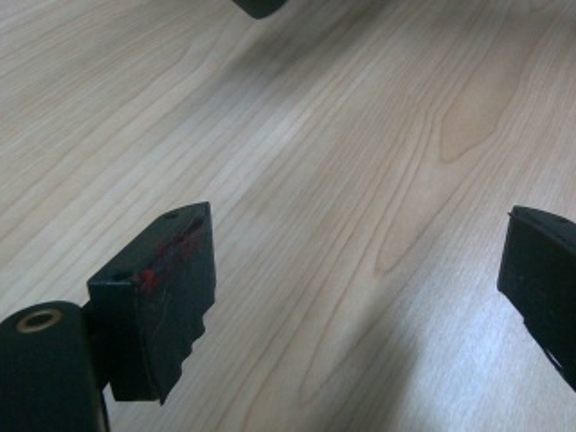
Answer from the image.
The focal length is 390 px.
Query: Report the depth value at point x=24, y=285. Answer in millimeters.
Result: 137 mm.
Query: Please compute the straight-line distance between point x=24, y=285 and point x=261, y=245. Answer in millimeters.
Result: 79 mm.
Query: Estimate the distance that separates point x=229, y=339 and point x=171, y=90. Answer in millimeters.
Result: 113 mm.
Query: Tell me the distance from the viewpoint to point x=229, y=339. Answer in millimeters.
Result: 128 mm.
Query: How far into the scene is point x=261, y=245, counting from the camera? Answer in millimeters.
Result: 143 mm.
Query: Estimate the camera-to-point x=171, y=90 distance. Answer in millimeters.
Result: 178 mm.
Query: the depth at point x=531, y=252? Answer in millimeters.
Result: 81 mm.
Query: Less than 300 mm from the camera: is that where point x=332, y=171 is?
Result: Yes.
